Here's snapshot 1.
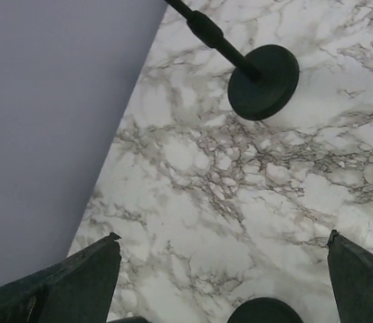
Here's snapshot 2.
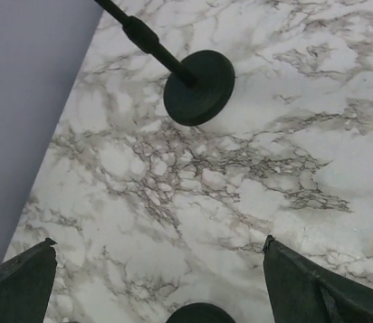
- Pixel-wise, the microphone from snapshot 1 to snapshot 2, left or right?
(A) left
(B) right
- (A)
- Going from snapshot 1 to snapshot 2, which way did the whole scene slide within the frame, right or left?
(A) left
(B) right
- (A)
